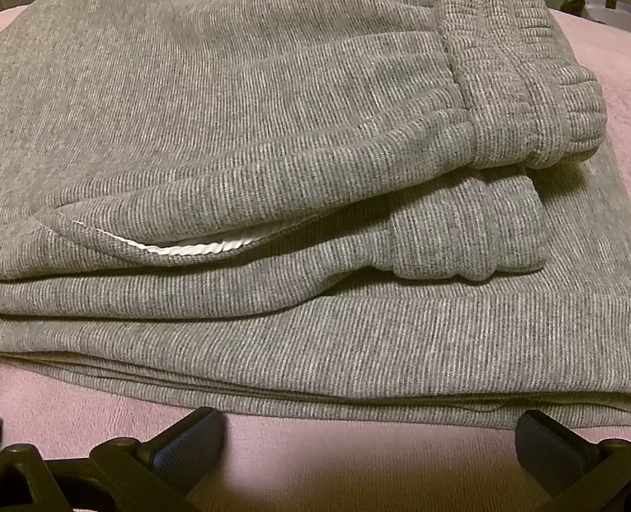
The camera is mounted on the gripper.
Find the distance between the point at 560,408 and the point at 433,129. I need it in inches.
3.6 inches.
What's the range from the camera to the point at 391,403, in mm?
127 millimeters.
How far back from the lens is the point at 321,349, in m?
0.127 meters.
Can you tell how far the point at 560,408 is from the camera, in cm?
12.4 centimeters.
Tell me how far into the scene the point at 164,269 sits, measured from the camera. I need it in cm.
12.7 centimeters.
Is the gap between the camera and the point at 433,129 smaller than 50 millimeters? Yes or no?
No.
